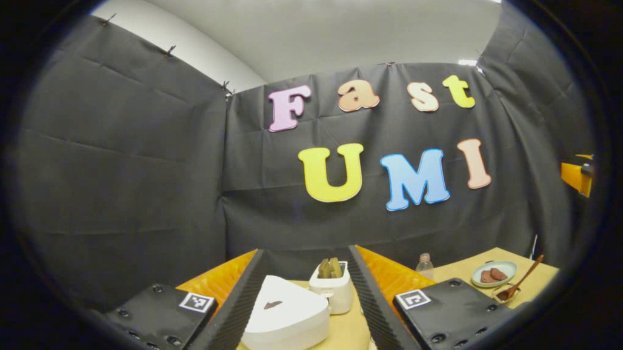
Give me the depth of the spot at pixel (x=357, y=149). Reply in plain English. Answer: The spot at pixel (x=357, y=149) sits 38.7 inches from the camera.
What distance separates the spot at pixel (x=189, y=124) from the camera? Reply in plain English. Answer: The spot at pixel (x=189, y=124) is at a depth of 37.6 inches.
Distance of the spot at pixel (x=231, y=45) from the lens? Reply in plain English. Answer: From where the picture was taken, the spot at pixel (x=231, y=45) is about 76.6 inches away.
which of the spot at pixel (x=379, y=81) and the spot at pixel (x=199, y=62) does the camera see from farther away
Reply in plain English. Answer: Of the spot at pixel (x=379, y=81) and the spot at pixel (x=199, y=62), the camera is farther from the spot at pixel (x=199, y=62).
